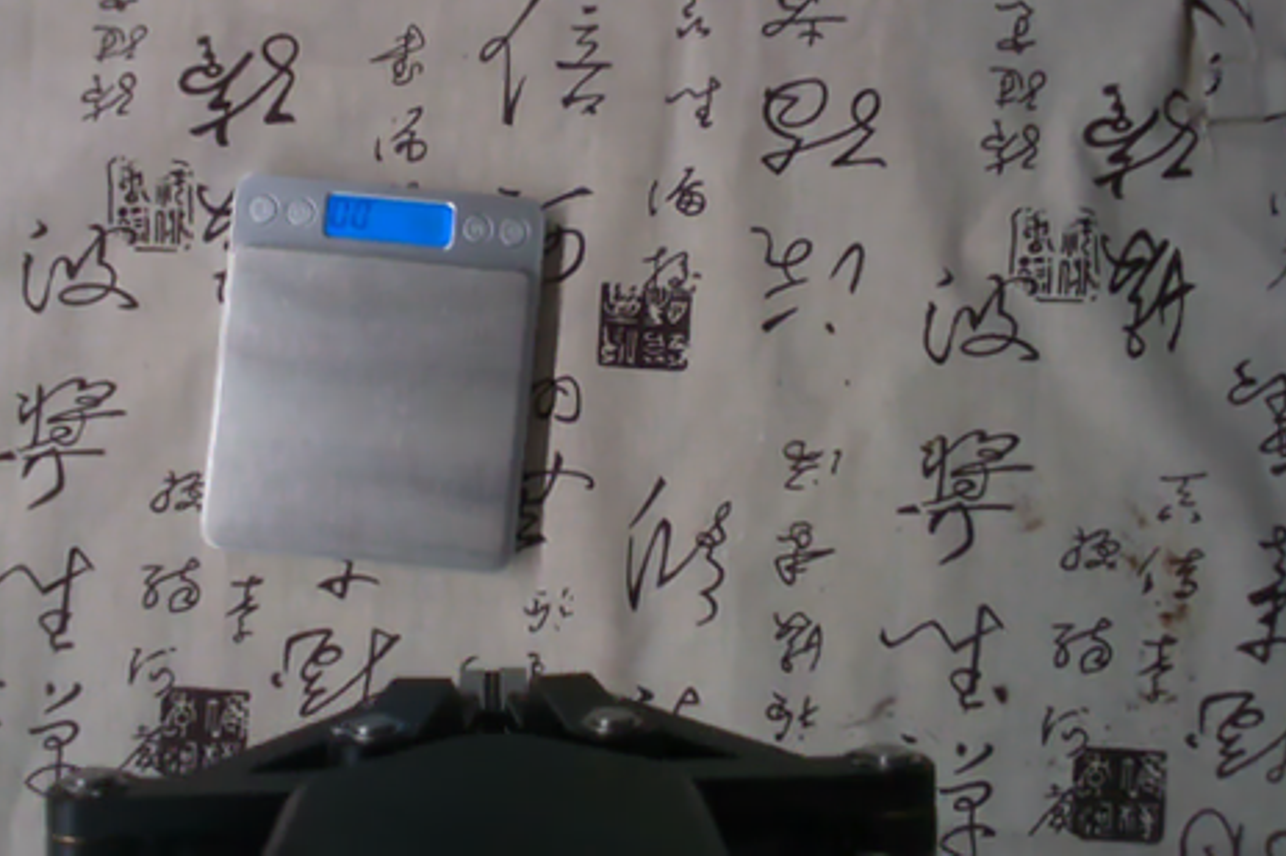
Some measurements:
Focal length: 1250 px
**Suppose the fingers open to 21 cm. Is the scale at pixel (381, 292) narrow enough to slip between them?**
Yes

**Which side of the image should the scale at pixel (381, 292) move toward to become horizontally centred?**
right

